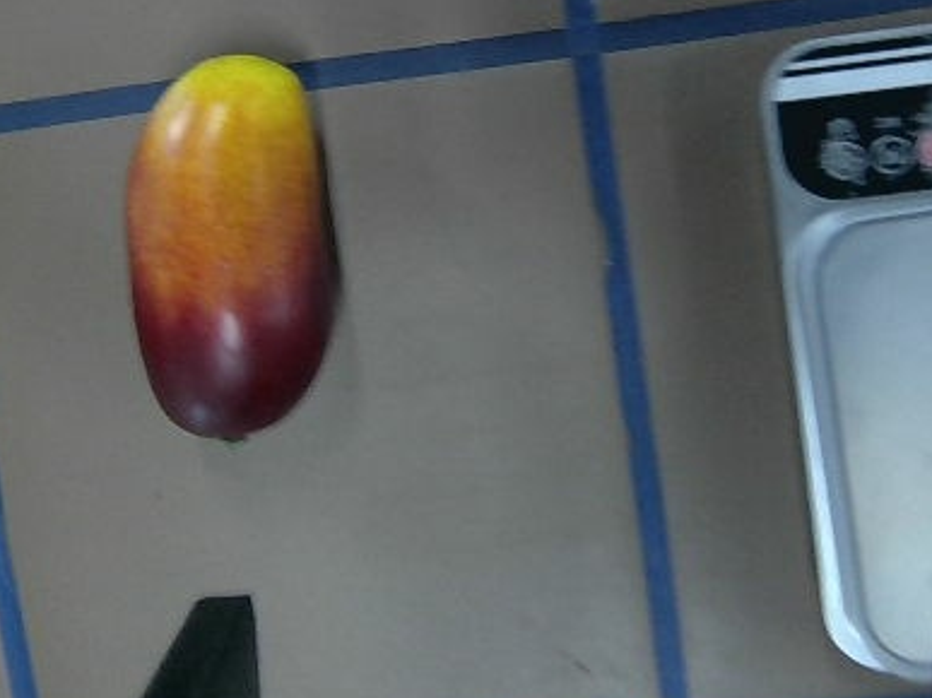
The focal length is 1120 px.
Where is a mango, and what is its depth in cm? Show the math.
Position in the image: (229, 234)
Edge pixels: (204, 61), (255, 431)
Size in the image = √((255 - 204)² + (431 - 61)²) = 373 px
Physical size ≈ 11.6 cm
Distance from the camera = focal length × physical size / size in the image = 1120 × 11.6 / 373 = 34.8 cm
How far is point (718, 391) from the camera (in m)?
0.379
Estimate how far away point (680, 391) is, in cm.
38.0
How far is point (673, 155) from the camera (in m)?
0.373
